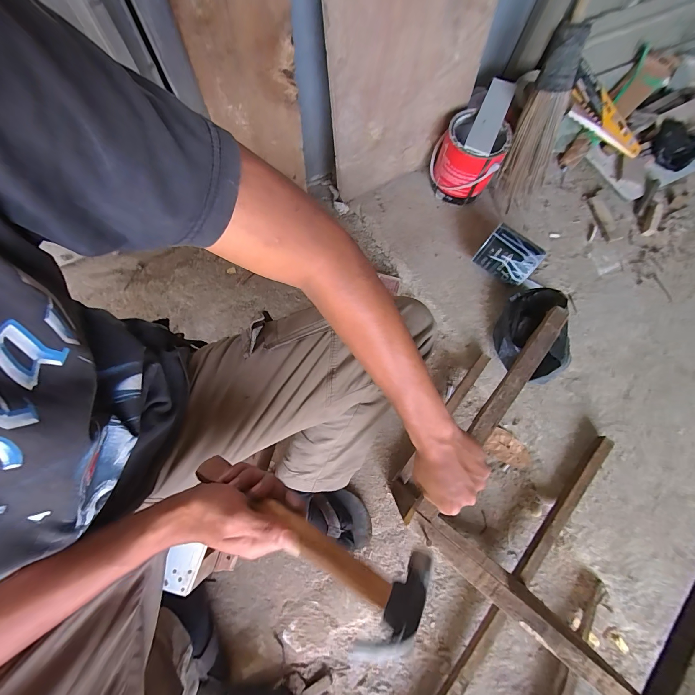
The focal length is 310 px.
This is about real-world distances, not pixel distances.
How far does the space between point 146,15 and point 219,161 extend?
52.8 centimetres

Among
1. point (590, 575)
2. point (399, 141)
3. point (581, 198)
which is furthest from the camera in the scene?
point (581, 198)

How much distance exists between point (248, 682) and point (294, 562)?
0.660ft

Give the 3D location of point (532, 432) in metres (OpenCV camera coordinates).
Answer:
(0.413, 0.189, 0.691)

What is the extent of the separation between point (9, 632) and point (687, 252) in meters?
1.423

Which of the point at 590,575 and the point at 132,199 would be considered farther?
the point at 590,575

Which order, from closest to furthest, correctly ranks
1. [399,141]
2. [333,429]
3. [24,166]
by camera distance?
[24,166], [333,429], [399,141]

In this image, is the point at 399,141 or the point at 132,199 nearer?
the point at 132,199

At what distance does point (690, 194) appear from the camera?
887 mm

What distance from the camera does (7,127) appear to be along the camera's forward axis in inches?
5.22

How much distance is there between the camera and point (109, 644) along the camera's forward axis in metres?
0.317

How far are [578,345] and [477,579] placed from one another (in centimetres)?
64.1

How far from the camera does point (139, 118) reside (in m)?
0.164

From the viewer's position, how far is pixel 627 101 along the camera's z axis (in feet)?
2.898

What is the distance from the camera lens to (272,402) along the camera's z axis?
0.412 m

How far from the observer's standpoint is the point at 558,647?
324 millimetres

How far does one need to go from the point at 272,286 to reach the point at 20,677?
0.718m

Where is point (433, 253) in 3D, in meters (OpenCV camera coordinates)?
(0.227, -0.248, 0.814)

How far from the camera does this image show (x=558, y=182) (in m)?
0.890

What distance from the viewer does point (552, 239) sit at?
2.748 feet

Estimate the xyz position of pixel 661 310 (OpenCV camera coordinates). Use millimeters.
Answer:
(791, -92, 780)

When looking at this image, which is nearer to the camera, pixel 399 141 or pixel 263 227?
pixel 263 227

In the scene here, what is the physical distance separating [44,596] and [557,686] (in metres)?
0.822
